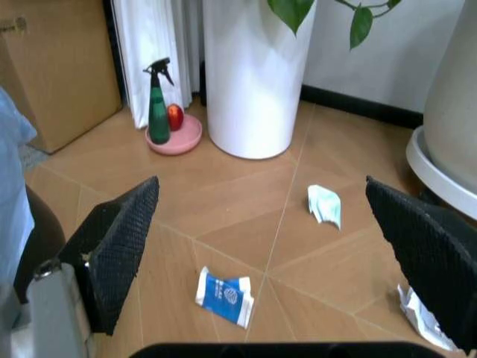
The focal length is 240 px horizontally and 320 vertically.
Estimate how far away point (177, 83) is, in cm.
93.0
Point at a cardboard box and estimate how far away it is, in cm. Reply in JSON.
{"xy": [58, 77], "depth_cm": 78.9}
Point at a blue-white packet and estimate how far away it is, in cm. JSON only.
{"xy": [227, 297], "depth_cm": 48.5}
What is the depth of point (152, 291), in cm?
53.5
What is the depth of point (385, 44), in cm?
99.7
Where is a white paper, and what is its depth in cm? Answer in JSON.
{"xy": [323, 201], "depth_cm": 69.5}
